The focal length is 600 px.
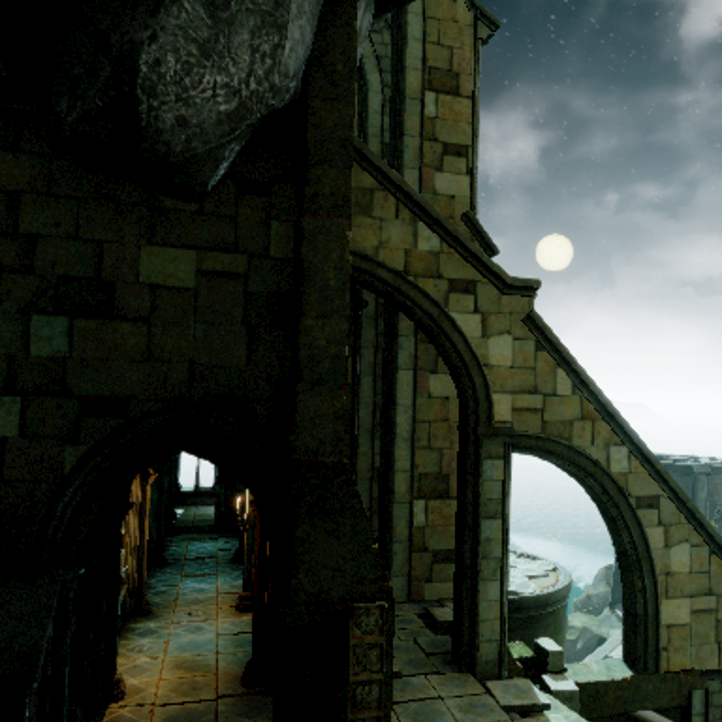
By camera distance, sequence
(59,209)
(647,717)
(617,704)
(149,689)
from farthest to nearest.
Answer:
(617,704)
(149,689)
(647,717)
(59,209)

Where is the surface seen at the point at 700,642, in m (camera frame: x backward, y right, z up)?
(-12.24, 7.20, -5.95)

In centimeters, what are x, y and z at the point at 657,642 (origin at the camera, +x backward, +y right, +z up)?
(-1204, 616, -583)

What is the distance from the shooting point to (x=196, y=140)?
19.2ft

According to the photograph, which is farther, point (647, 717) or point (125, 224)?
point (647, 717)

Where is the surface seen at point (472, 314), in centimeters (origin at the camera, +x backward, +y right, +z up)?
(-1145, 217, 88)

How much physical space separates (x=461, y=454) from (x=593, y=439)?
2.74 metres

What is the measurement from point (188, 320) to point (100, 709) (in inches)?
289

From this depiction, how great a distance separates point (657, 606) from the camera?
39.6ft

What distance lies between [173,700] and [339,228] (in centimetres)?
846

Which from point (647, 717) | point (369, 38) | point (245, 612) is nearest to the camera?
point (647, 717)

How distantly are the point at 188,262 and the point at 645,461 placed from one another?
10.0 metres

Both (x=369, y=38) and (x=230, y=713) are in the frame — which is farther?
(x=369, y=38)

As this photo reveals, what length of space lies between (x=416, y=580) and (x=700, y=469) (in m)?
26.3

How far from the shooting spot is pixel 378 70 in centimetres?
2023

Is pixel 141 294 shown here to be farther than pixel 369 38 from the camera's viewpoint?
No

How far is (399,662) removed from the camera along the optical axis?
37.4 feet

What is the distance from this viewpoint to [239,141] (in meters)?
6.18

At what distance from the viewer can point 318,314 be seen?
6.66m

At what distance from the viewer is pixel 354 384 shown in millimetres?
11060

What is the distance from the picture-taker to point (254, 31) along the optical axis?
19.4 ft

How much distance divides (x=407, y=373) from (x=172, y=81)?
10570mm

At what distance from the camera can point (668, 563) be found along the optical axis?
12158 mm
